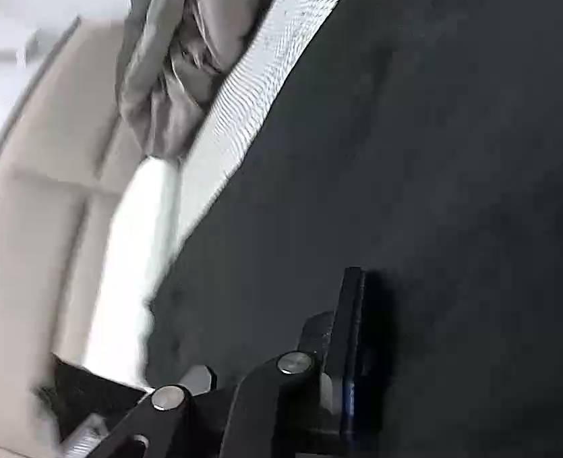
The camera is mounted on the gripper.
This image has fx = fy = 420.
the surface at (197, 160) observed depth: 0.86 m
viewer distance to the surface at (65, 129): 1.62 m
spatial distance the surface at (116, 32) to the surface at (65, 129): 0.76 m
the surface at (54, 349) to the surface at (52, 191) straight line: 0.60 m
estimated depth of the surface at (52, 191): 1.48 m
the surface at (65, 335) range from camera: 1.28 m
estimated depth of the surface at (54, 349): 1.24 m
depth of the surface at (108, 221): 1.49 m
